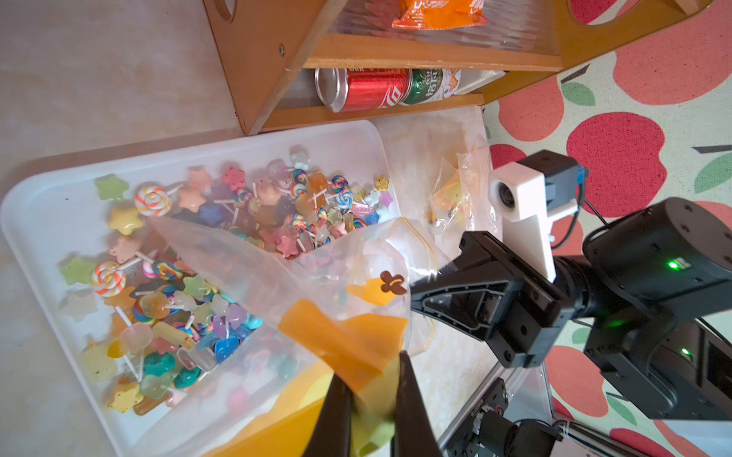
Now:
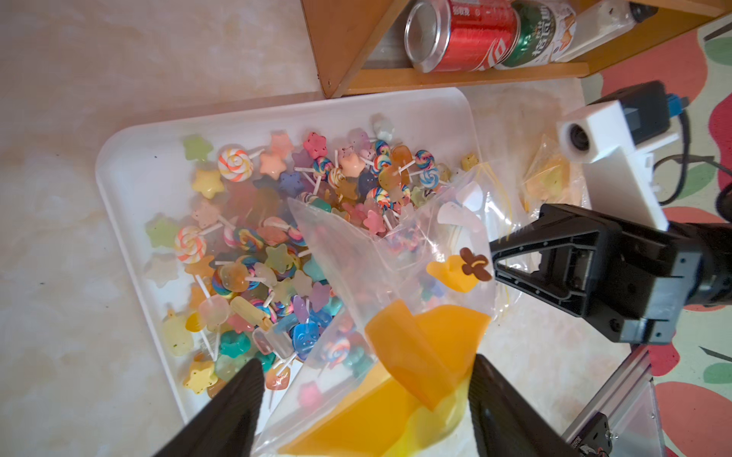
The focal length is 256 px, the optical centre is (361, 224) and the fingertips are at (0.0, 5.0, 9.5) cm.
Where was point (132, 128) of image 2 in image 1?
[41, 175]
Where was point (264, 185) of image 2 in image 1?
[183, 218]
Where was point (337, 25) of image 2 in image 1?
[252, 67]
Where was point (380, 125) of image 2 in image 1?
[296, 157]
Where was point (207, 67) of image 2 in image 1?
[119, 110]
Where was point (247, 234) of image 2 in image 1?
[165, 266]
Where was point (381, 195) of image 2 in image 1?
[297, 219]
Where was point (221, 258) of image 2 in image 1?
[141, 288]
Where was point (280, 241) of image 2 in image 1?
[198, 271]
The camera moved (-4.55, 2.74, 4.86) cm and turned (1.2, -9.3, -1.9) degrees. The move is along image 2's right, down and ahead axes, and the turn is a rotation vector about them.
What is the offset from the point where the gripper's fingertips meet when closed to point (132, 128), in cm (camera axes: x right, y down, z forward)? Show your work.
Match in image 1: (41, 175)
Lens distortion: small, but non-square pixels can throw off triangulation
Depth by eye ≈ 19.1 cm
Right of the camera ≈ -17.1 cm
Down from the camera ≈ -6.7 cm
Offset = (right, down, depth) − fingertips = (-17.1, -6.7, 19.1) − (0.0, 5.0, 9.5) = (-17.1, -11.7, 9.6) cm
Between the fingers? no
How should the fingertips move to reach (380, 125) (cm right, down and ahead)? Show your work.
Match in image 1: (296, 157)
Lens distortion: small
With the camera's turn undone = (296, 157) rotated by (-1.2, 9.3, 1.9) degrees = (341, 163)
Shift in x = 341 − 380 = -39 px
Pixels from centre = 341 − 361 = -20 px
Depth = (focal length × move right − pixels from centre × move ahead) ÷ shift = (256 × (-4.55) − (-20) × 4.86) ÷ (-39) = (-1164.8 − (-97.2)) ÷ (-39) = -1067.6 ÷ (-39) = 27.4 cm
Right of the camera ≈ 2.1 cm
Down from the camera ≈ -9.9 cm
Offset = (right, down, depth) − fingertips = (2.1, -9.9, 27.4) − (0.0, 5.0, 9.5) = (2.1, -14.9, 17.9) cm
Between the fingers? no
